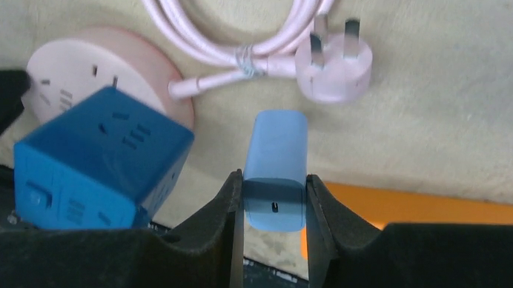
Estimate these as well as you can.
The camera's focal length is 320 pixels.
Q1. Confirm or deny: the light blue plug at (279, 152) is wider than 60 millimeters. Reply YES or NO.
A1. NO

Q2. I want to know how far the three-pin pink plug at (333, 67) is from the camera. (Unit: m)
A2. 0.150 meters from the camera.

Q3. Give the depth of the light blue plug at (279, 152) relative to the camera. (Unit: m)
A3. Depth: 0.142 meters.

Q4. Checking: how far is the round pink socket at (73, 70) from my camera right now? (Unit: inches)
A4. The depth is 7.2 inches.

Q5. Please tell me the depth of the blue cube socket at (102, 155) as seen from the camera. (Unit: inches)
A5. Approximately 5.8 inches.

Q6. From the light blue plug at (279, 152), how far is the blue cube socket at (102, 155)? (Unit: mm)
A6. Approximately 82 millimeters.

